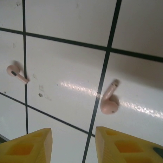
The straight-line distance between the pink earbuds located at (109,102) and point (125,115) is 0.021 metres.
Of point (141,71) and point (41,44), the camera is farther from point (41,44).
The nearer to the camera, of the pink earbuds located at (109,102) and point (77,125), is the pink earbuds located at (109,102).
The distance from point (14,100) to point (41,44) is 0.106 metres.
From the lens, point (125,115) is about 0.140 metres away.
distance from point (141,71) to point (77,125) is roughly 0.097 metres
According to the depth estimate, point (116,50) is 0.123 metres from the camera.
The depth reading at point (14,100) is 0.205 metres.
